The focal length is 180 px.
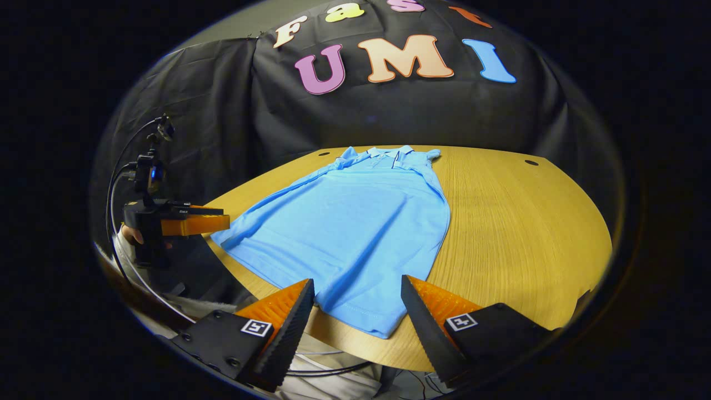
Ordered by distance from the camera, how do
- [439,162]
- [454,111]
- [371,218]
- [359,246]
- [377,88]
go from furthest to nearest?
[377,88] → [454,111] → [439,162] → [371,218] → [359,246]

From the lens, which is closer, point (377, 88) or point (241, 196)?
point (241, 196)

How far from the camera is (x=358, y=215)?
11.13 inches

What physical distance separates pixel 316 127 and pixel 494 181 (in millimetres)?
818

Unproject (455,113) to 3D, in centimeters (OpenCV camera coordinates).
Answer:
(39.6, -41.3, 53.0)

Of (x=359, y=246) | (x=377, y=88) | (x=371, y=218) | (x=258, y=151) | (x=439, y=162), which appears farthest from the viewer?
(x=258, y=151)

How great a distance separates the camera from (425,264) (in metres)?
0.174

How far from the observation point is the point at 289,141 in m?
0.901

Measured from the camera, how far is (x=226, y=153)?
68.1 cm

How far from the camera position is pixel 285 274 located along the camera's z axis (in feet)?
0.629

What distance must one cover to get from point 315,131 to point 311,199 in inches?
25.05

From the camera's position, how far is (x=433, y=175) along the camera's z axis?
0.351m

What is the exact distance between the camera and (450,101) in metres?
0.506

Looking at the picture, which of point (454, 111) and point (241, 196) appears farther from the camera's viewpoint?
point (454, 111)

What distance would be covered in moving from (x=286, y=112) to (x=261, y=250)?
2.954 ft

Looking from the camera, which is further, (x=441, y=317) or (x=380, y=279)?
(x=380, y=279)

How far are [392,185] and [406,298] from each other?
275 mm

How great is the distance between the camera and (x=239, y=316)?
2.44 inches

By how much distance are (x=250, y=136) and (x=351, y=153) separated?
0.661m

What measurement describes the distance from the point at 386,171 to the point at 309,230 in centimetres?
25.8

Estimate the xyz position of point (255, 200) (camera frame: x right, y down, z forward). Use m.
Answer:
(-0.263, -0.014, 0.416)

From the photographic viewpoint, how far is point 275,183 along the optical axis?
0.513m

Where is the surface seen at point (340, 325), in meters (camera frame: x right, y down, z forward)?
(-0.013, 0.126, 0.127)
